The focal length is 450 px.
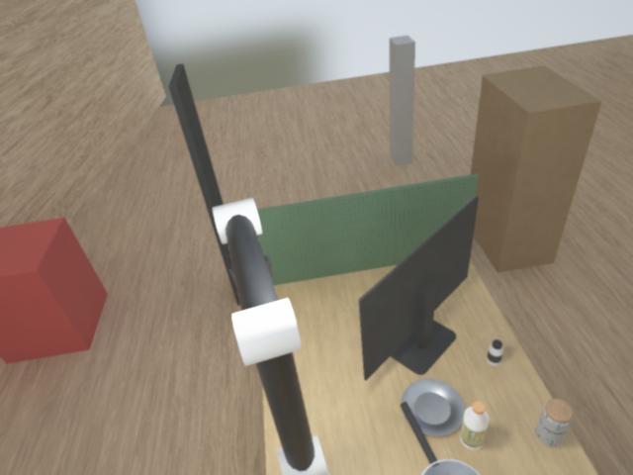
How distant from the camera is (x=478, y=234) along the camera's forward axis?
2.784 meters

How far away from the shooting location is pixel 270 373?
0.836m

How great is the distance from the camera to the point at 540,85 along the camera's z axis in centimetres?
219.2

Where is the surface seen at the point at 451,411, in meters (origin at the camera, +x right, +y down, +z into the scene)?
(0.400, 0.515, 1.347)

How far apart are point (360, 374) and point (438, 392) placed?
0.249 m

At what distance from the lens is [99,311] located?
8.727 feet

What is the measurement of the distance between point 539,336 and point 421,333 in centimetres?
109.5

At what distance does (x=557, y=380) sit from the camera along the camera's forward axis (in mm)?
2047

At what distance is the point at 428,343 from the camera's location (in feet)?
5.027

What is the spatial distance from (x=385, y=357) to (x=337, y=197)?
58.5 centimetres

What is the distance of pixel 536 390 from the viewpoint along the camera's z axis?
137.4cm

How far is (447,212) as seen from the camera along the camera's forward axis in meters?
1.727

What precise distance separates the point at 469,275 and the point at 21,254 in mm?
2081

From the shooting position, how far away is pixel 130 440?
6.697 ft

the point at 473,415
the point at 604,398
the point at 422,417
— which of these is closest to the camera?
the point at 473,415

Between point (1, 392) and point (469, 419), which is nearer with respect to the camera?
point (469, 419)

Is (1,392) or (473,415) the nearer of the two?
(473,415)

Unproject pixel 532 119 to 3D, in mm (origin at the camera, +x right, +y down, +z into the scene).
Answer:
(959, -524, 2015)

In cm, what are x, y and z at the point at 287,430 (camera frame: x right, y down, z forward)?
(-6.2, 40.8, 95.8)

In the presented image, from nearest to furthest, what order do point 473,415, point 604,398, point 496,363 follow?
1. point 473,415
2. point 496,363
3. point 604,398

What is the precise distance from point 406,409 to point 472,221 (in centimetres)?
61.6

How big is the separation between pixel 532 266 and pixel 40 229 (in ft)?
8.859

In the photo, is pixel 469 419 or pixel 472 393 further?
pixel 472 393
